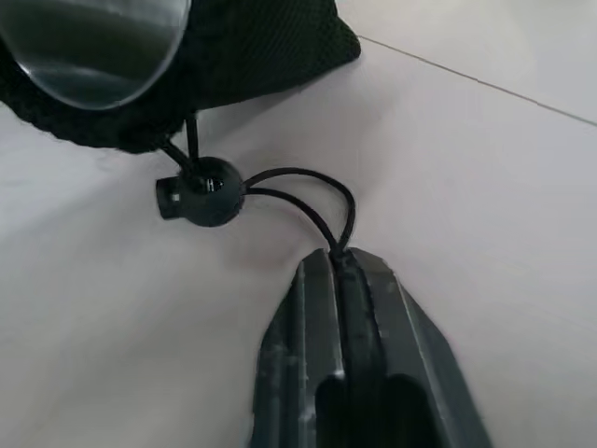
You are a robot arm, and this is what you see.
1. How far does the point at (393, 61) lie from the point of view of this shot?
16.0 centimetres
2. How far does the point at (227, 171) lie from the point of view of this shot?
9.5 centimetres
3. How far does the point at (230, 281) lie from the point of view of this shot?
10.3 centimetres
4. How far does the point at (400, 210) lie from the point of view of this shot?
11.1 centimetres
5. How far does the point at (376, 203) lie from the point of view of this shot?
11.3 centimetres
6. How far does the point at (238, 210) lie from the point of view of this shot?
9.7 centimetres
